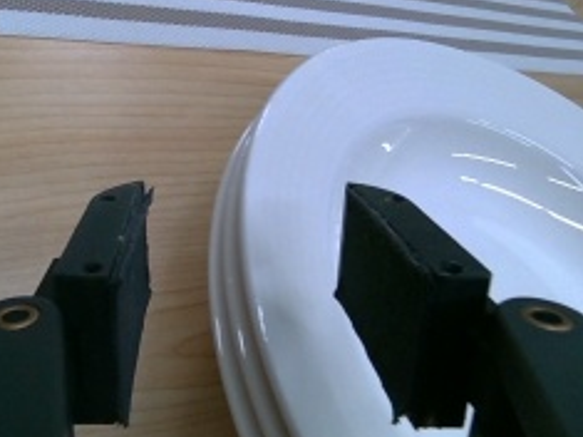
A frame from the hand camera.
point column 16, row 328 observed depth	6.2 cm
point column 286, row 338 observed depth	11.7 cm
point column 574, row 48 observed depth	43.3 cm
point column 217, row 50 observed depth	23.8 cm
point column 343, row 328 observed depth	11.5 cm
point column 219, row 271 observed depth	13.2 cm
